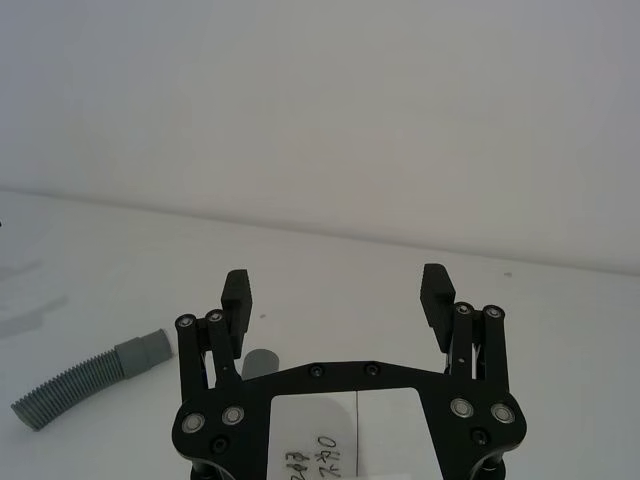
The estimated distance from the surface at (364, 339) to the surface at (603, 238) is 0.296m.
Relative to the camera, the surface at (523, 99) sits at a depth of 0.362m.
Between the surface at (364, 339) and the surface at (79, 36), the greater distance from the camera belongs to the surface at (79, 36).
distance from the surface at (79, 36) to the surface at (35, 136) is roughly 0.152m
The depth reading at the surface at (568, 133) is 0.369m.
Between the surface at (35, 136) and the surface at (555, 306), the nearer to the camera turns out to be the surface at (555, 306).
